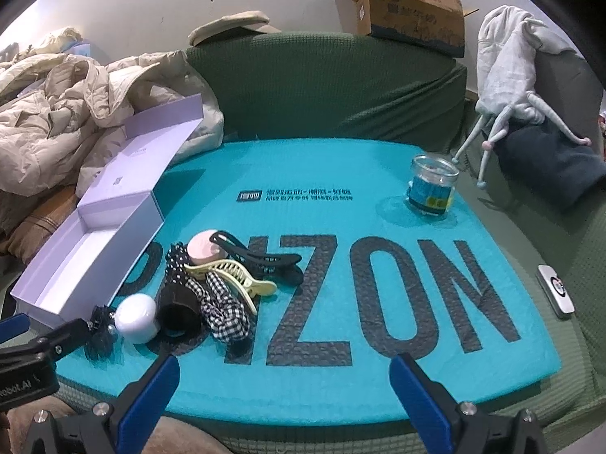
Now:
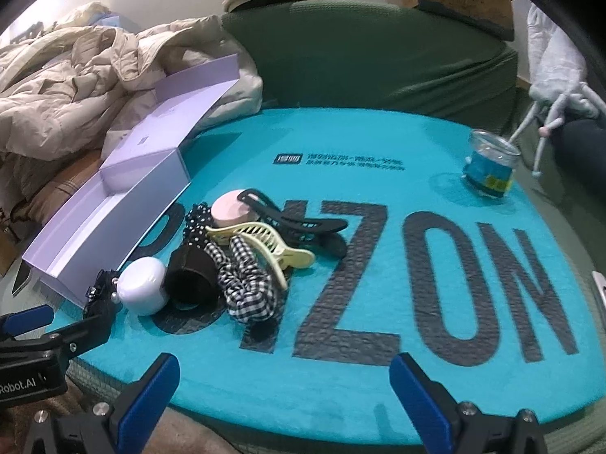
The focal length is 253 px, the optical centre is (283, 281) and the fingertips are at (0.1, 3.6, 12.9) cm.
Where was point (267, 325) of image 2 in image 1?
[243, 343]
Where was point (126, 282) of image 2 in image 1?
[123, 316]
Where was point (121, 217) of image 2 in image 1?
[108, 258]
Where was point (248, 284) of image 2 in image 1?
[226, 312]
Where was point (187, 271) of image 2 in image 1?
[176, 305]
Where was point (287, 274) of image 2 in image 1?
[255, 301]
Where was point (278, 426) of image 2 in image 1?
[263, 419]
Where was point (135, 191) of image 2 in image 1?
[119, 233]
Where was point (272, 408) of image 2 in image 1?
[255, 406]
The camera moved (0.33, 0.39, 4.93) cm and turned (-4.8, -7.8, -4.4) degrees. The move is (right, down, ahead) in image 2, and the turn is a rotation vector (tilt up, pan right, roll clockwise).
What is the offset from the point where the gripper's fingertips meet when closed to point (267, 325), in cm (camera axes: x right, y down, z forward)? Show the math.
Same point in image 1: (243, 343)
Lens distortion: small
Without the rotation = (243, 343) rotated by (4.8, 7.8, 4.4) degrees = (274, 318)
Parallax in x = 274 − 267 = 7 px, too small to triangulate
Depth ≈ 18.2 cm
Right of the camera = (x − centre x) × depth ÷ focal length = (267 − 283) × 18.2 ÷ 253 = -1.2 cm
Down from the camera = (y − centre y) × depth ÷ focal length = (325 − 281) × 18.2 ÷ 253 = 3.2 cm
Offset = (right, down, depth) − fingertips = (-1.2, 3.2, 18.2) − (0.1, 3.6, 12.9) = (-1.3, -0.4, 5.3) cm
Is that point where the fingertips would close? no
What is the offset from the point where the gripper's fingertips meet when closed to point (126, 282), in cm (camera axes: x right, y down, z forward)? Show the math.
Same point in image 1: (123, 316)
Lens distortion: too large to triangulate
Depth ≈ 18.0 cm
Right of the camera ≈ -13.0 cm
Down from the camera ≈ 0.0 cm
Offset = (right, down, depth) − fingertips = (-13.0, 0.0, 18.0) − (0.1, 3.6, 12.9) = (-13.1, -3.6, 5.1) cm
Is that point where the fingertips would close? no
